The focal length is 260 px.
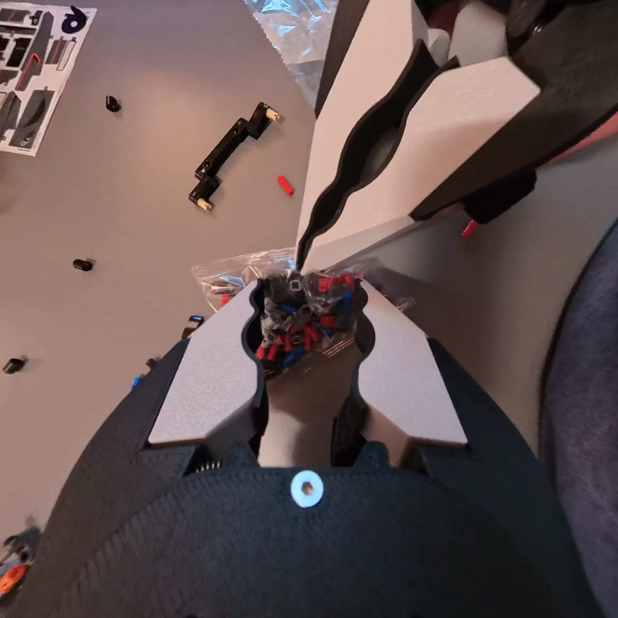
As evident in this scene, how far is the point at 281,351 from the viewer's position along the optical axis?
0.155 meters

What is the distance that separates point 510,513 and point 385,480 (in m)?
0.024

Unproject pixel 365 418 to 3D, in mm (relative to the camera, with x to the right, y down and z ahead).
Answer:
(15, 29, 70)

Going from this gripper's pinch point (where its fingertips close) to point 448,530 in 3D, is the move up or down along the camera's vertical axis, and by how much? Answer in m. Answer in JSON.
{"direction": "down", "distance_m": 0.053}

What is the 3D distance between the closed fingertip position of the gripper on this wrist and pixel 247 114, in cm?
14.6

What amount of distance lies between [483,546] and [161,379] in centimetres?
8.2

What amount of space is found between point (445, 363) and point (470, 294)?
9.5cm

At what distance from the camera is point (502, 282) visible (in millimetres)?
154

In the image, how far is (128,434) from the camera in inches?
2.45

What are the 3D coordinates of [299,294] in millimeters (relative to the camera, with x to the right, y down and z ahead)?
(-5, -9, 148)

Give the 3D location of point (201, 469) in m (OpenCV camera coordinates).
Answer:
(-0.026, 0.039, 0.062)

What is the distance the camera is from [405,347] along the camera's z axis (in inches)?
3.44

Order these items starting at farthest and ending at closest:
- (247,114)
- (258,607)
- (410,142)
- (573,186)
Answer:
(247,114)
(573,186)
(410,142)
(258,607)

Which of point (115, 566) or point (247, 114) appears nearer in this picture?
point (115, 566)

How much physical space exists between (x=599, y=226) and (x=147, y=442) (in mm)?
242

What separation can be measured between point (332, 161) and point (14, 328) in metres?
0.249

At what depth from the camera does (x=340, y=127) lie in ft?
0.321

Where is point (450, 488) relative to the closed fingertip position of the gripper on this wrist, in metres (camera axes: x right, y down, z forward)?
(0.029, 0.052, -0.099)

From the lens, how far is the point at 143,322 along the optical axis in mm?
177

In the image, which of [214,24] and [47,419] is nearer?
[47,419]

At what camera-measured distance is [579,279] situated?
150 millimetres

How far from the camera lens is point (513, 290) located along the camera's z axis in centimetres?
15.3

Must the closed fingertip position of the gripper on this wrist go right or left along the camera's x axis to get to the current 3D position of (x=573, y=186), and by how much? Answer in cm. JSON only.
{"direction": "right", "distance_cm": 16.2}

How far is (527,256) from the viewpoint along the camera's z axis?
0.509 feet

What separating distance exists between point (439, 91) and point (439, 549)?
11.0cm

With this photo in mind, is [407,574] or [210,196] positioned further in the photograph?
[210,196]

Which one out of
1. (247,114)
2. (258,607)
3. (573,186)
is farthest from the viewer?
(247,114)
